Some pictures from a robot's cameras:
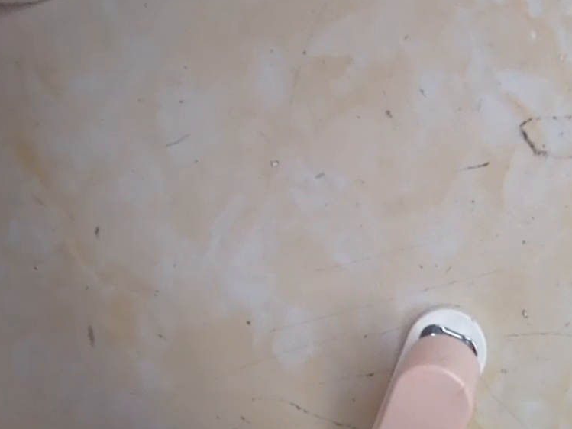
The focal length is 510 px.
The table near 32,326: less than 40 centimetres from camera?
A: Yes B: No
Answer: A
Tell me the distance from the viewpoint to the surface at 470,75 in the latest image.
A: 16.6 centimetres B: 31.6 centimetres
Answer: A
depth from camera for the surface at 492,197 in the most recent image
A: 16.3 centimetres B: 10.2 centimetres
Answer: A
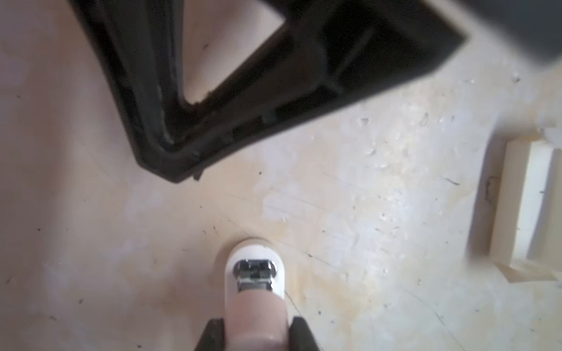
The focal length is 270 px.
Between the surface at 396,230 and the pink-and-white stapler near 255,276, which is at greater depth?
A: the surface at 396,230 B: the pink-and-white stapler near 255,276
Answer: A
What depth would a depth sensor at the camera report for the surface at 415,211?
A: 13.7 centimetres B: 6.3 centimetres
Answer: A
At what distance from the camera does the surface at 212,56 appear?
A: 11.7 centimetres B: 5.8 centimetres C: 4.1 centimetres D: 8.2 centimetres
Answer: A
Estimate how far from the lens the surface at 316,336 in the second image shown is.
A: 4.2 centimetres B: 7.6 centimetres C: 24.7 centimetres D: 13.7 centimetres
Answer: D
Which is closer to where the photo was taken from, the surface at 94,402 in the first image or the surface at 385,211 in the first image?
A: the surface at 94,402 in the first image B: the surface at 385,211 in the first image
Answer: B
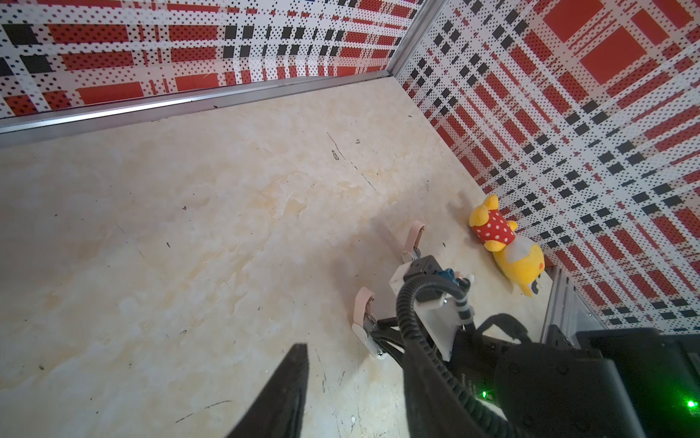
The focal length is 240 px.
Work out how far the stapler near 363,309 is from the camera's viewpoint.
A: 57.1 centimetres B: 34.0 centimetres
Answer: B
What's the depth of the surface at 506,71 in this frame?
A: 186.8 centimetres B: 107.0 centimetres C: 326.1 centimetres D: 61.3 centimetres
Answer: D
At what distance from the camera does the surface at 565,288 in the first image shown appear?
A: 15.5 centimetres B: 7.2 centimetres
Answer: A
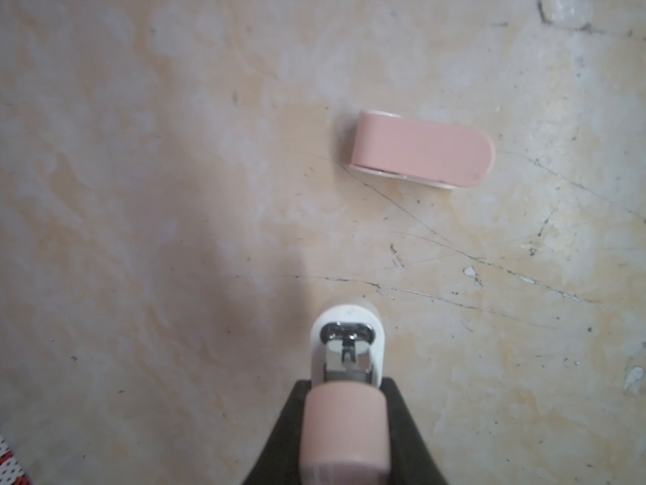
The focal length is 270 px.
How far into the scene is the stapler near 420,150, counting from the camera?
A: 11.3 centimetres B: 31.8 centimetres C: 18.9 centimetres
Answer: A
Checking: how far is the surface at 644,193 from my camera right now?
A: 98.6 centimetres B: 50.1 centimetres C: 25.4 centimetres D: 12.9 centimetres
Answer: D
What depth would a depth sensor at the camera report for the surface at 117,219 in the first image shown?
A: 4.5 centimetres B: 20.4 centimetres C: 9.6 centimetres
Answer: B
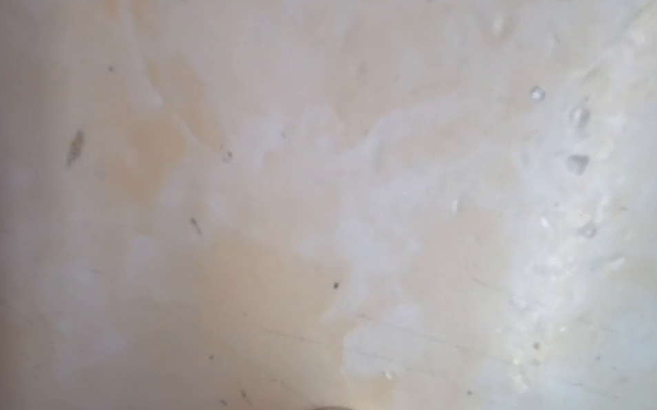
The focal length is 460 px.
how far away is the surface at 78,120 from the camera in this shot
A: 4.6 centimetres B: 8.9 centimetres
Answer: B
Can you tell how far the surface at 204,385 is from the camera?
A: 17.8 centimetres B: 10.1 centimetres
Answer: B
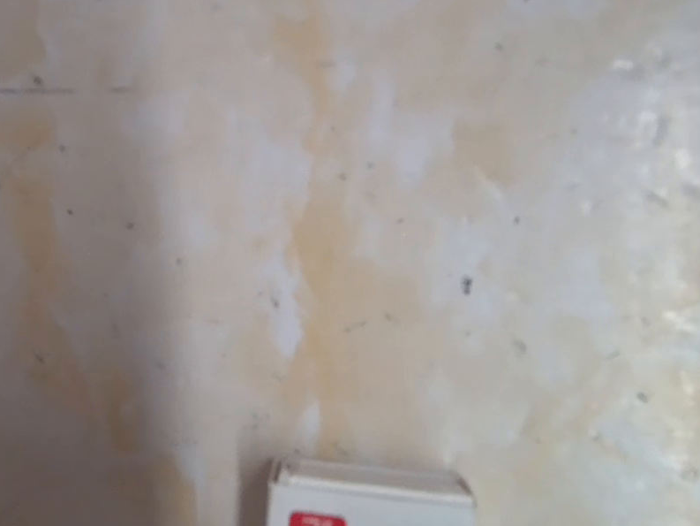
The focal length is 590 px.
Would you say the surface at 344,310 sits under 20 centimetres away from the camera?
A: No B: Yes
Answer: B
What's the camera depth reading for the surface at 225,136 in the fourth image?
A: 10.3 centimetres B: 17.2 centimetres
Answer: B
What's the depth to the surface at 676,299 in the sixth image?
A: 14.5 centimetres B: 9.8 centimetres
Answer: B
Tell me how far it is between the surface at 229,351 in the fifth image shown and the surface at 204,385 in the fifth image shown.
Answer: 1.0 centimetres.
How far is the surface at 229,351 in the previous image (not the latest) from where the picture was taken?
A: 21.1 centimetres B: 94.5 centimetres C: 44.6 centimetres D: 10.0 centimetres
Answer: D
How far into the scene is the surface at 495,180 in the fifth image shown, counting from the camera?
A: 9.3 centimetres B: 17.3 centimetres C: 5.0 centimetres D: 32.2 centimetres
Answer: A
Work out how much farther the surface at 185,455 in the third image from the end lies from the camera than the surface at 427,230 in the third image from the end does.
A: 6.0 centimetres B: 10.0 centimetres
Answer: B
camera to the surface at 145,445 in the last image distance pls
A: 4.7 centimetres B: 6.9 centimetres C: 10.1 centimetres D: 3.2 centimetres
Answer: C
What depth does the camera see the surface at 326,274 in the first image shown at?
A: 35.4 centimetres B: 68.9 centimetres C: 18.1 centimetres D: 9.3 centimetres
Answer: C
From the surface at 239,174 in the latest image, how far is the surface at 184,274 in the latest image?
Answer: 1.8 centimetres.
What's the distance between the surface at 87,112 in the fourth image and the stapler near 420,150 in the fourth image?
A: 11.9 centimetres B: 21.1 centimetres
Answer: B
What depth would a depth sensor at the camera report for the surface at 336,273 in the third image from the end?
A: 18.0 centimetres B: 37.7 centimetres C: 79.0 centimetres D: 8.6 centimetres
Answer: A
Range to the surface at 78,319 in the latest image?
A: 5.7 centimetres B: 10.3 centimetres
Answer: B
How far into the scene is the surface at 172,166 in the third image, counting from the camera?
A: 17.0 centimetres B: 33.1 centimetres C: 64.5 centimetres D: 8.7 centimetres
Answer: B
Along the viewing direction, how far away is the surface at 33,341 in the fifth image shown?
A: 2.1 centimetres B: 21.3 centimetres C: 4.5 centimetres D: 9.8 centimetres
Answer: D
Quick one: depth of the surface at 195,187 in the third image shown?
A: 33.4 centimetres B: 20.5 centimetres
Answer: A
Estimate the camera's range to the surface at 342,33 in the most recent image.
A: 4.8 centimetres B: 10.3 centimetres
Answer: B
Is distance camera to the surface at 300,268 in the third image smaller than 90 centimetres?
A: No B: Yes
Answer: B
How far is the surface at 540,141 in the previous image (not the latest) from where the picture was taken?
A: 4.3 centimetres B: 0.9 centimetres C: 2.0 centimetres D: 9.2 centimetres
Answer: D
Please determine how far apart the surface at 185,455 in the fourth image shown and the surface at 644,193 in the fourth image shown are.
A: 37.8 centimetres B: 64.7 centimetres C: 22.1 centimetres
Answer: A
